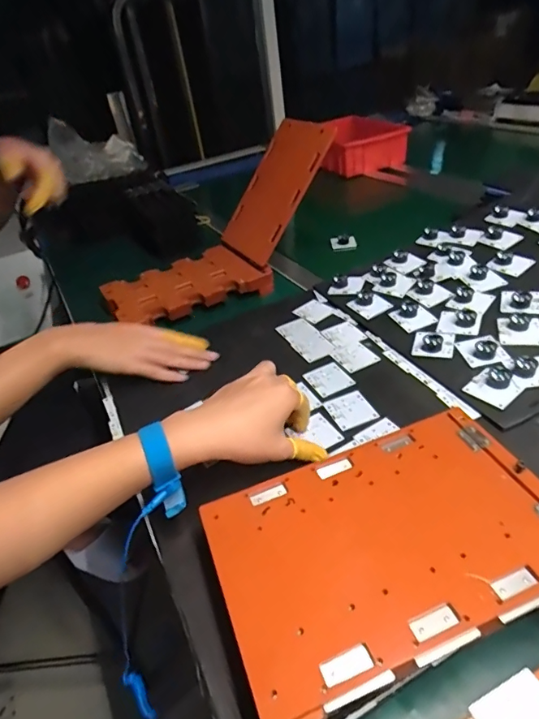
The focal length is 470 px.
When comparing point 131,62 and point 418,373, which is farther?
point 131,62

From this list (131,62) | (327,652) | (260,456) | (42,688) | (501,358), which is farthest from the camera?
(131,62)

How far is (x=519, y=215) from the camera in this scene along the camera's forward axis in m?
0.716

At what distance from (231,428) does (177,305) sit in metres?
0.361

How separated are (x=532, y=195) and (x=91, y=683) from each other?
128.5cm

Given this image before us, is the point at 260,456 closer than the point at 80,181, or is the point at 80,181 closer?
the point at 260,456

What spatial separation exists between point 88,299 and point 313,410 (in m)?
0.731

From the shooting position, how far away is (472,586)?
0.301m

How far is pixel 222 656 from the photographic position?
1.051 feet

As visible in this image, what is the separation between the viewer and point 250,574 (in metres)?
0.332

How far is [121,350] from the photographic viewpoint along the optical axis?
553 millimetres

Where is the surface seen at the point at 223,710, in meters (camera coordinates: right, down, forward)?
(-0.029, 0.225, 0.301)

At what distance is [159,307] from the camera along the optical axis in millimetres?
725

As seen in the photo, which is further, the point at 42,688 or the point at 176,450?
the point at 42,688

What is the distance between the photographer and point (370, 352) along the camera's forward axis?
576mm

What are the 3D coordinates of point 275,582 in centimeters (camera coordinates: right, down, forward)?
(0.4, 15.4, 32.3)

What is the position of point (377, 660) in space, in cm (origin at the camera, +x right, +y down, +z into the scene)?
(6.4, 17.8, 27.8)

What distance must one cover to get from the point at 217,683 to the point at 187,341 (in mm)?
383

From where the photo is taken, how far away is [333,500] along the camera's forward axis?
0.368 meters

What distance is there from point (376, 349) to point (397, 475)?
8.96 inches

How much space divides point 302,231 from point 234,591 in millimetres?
1094

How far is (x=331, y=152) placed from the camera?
1.146m

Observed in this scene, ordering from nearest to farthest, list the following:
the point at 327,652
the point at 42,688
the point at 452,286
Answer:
the point at 327,652 < the point at 452,286 < the point at 42,688
